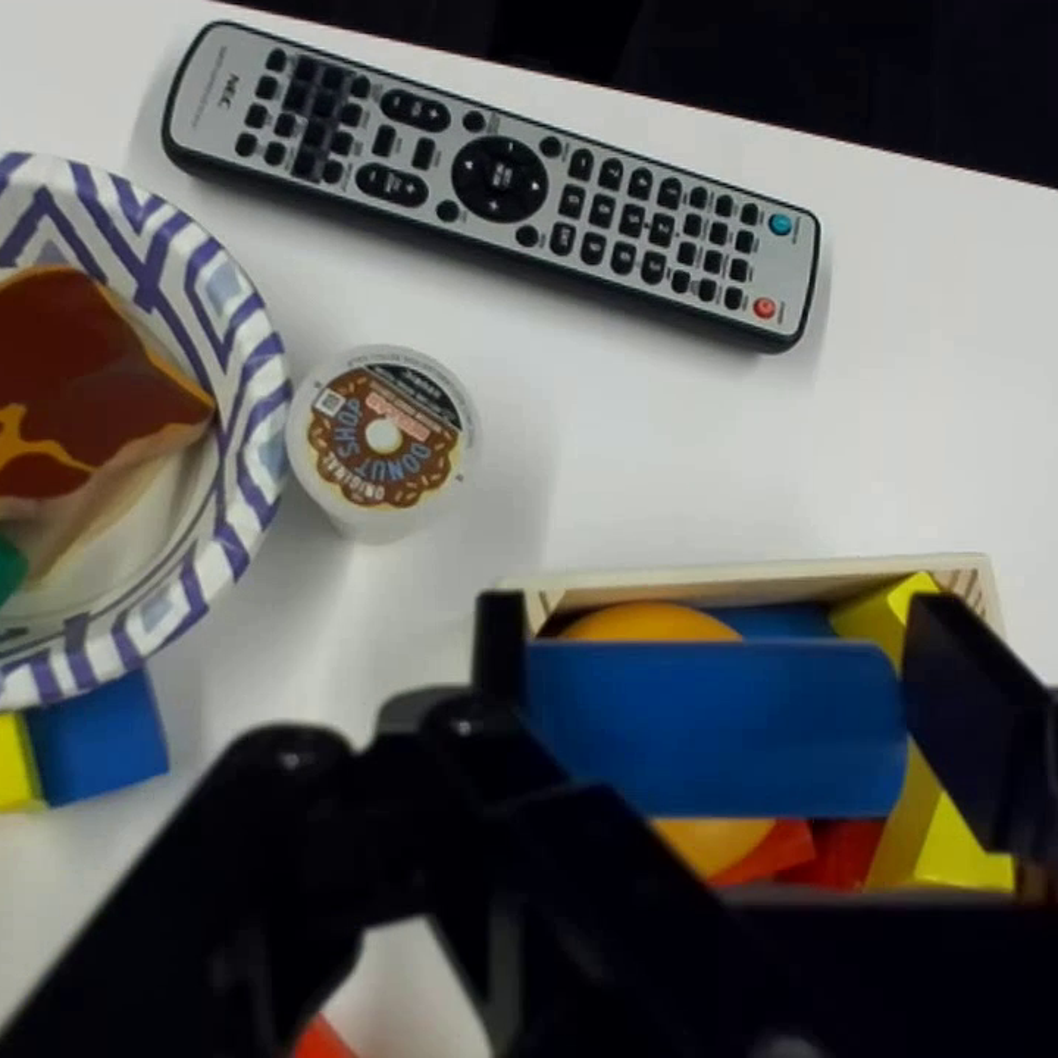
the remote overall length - 209 millimeters
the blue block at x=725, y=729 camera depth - 166 millimeters
